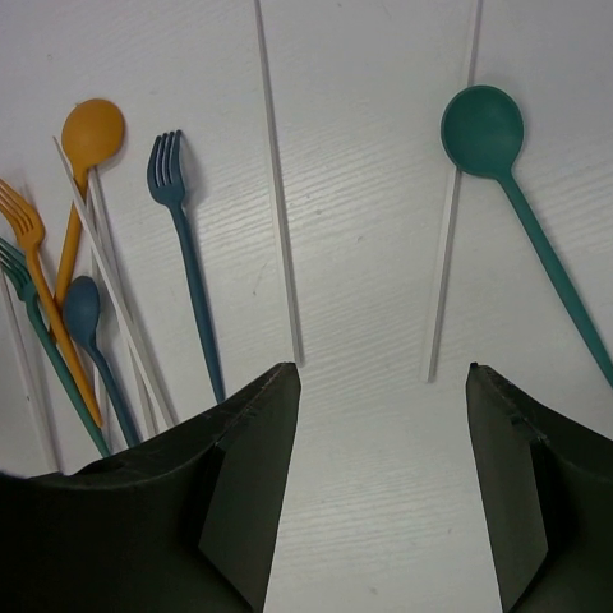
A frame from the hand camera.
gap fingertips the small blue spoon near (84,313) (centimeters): 26
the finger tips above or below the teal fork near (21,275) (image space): below
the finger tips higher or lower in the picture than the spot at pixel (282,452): higher
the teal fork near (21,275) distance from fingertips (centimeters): 32
